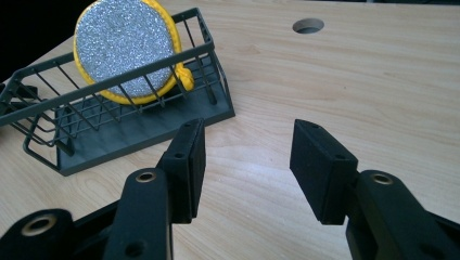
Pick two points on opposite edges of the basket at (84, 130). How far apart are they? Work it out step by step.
Actual size: about 22.4 cm
Opposite edges: (19, 131), (217, 60)
Apparent size = sqrt((217 - 19)^2 + (131 - 60)^2) = 210 px
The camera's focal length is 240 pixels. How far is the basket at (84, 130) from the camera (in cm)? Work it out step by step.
Depth = focal length * actual size / apparent size = 240 * 22.4 / 210 = 25.6 cm
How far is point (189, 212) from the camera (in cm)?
7.8
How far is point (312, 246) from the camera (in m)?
0.190
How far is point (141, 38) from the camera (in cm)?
25.3
